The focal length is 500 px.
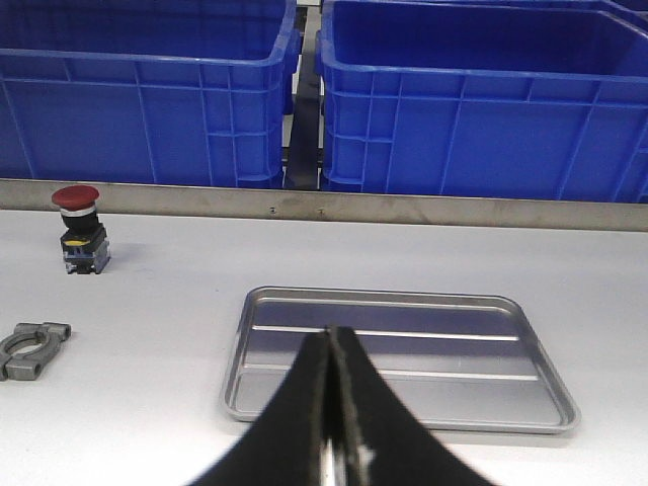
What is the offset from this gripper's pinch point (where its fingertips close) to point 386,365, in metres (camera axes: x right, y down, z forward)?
(0.046, 0.068, 0.257)

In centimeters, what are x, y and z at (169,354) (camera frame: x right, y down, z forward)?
(-11.4, 9.3, 37.9)

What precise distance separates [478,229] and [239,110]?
302mm

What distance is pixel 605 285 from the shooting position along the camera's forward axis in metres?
0.490

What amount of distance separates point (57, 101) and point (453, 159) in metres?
0.428

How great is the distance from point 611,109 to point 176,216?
0.487 m

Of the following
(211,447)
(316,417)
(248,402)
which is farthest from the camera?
(248,402)

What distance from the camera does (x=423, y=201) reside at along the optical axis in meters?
0.579

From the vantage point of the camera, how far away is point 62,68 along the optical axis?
0.504 metres

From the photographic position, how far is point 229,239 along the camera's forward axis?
541mm

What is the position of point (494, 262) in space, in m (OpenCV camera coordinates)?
(0.180, 0.032, 0.519)

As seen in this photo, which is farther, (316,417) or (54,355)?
(54,355)

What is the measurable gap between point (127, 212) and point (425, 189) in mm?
353

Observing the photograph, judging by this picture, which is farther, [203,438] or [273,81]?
[273,81]

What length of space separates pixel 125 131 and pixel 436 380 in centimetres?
40.9

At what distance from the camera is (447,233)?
57.1cm

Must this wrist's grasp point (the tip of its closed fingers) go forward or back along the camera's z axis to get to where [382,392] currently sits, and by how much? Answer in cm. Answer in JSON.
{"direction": "back", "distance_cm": 3.1}

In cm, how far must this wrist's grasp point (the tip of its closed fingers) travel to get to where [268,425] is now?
4.2

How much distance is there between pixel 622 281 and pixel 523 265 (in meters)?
0.091

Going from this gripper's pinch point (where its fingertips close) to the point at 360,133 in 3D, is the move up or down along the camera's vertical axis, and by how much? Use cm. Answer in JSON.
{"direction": "up", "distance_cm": 13.9}

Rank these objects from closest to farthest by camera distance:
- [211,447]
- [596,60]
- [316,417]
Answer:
[316,417], [211,447], [596,60]

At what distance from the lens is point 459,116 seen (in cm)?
52.8

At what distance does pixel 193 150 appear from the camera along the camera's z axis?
0.557 meters

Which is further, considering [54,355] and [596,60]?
[596,60]

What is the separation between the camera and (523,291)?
0.474 metres

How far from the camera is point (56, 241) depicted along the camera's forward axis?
0.523 meters

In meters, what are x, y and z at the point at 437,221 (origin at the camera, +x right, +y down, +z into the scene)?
(0.139, -0.012, 0.592)
